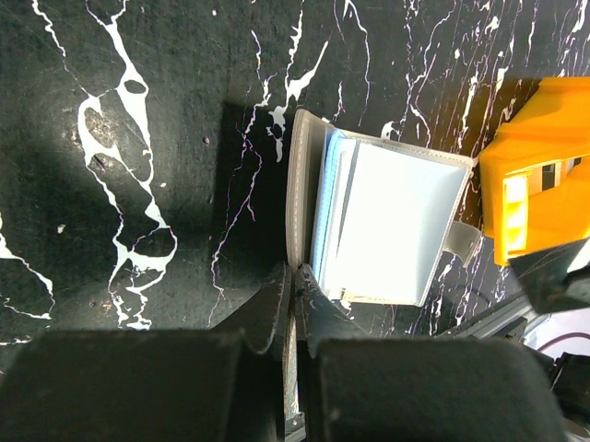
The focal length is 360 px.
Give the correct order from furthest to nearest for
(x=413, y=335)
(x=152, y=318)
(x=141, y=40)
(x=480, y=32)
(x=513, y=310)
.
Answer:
(x=513, y=310) > (x=413, y=335) > (x=480, y=32) > (x=152, y=318) > (x=141, y=40)

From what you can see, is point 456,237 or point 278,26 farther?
point 456,237

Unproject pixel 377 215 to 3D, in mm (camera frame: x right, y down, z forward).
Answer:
(35, -4, 157)

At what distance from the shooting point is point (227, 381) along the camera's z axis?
33 millimetres

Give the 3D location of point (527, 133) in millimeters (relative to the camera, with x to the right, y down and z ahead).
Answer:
(199, -79, 306)

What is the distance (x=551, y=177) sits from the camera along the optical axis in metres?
0.368

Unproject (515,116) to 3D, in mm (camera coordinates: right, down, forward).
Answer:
(213, -105, 345)

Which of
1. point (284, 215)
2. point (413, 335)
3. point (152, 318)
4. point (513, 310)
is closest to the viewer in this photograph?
point (152, 318)

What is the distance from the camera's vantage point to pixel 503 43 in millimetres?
296

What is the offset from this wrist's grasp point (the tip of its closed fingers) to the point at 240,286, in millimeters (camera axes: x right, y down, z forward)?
(-27, 13, 36)

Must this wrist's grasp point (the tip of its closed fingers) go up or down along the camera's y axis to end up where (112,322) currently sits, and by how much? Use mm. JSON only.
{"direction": "down", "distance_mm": 21}

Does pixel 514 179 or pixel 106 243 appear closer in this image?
pixel 106 243

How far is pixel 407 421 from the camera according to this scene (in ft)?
0.095

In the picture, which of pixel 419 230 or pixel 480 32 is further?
pixel 480 32

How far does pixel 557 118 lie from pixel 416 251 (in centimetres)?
24.4

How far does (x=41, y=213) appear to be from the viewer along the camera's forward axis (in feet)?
0.397

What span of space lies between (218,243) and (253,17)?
0.100m

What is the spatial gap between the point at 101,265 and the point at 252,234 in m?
0.069

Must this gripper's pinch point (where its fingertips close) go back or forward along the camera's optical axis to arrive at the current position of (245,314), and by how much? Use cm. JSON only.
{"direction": "back", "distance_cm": 6.0}

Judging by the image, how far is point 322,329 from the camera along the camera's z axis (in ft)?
0.262

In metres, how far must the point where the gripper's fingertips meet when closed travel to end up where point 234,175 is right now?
0.052

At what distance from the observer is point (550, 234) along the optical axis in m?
0.332

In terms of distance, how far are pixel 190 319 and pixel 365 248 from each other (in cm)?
8.9

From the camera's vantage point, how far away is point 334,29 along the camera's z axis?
0.589 feet

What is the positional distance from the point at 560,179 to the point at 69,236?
17.47 inches

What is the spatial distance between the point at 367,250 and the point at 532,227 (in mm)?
267

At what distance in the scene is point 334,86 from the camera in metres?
0.190
